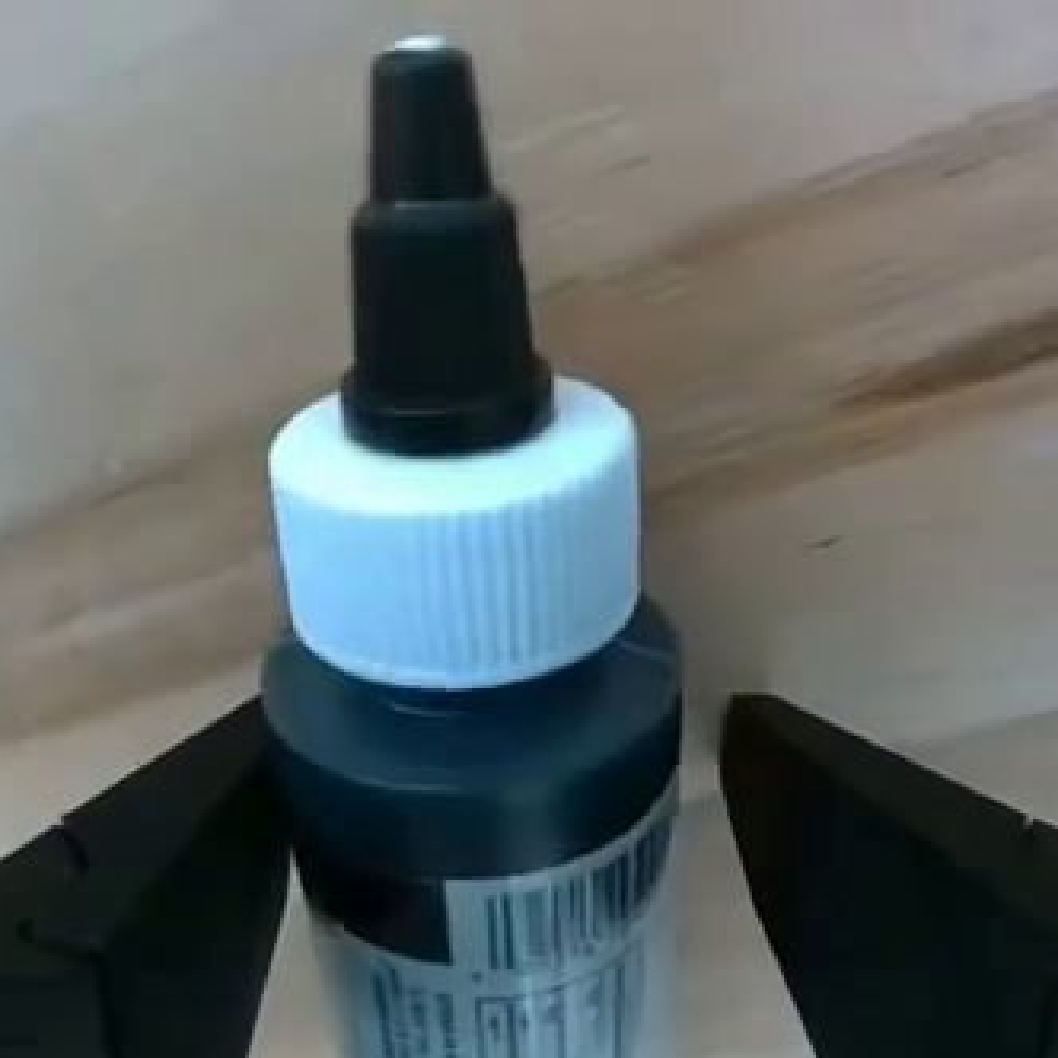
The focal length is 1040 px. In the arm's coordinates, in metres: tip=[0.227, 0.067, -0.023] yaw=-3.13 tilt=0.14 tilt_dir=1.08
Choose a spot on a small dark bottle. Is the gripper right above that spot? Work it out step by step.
Small dark bottle: at (470, 673)
Going straight down, the gripper lands at: (541, 745)
Gap right in the picture ≈ -0.006 m
Gap up in the picture ≈ 0.028 m
Picture right, in the arm's axes = (cos(yaw), sin(yaw)) = (cos(-3.13), sin(-3.13)) = (-1.000, -0.012)
Picture up, in the arm's axes = (-sin(yaw), cos(yaw)) = (0.012, -1.000)
Move = gap right × picture right + gap up × picture up = -0.006 × (-1.000, -0.012) + 0.028 × (0.012, -1.000) = (0.006, -0.028) m
New position = tip + move = (0.227, 0.067) + (0.006, -0.028) = (0.233, 0.039) m
Length of the move = √(0.006² + (-0.028)²) = 0.029 m
Lined up (within 0.02 m)? 0.029 ≥ 0.02, so no
